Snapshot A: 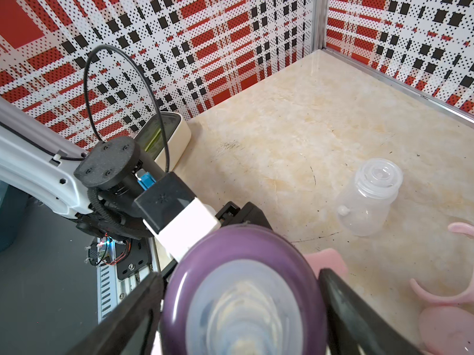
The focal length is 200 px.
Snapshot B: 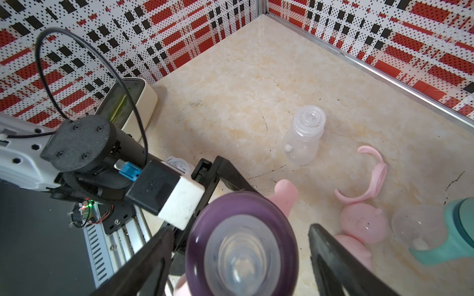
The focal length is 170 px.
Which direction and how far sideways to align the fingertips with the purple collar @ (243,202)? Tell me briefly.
About 0.2 cm right.
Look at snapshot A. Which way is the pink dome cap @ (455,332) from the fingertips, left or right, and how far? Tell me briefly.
Something like 26.5 cm right.
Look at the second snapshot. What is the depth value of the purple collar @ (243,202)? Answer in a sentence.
The camera is 9.8 cm from the purple collar @ (243,202).
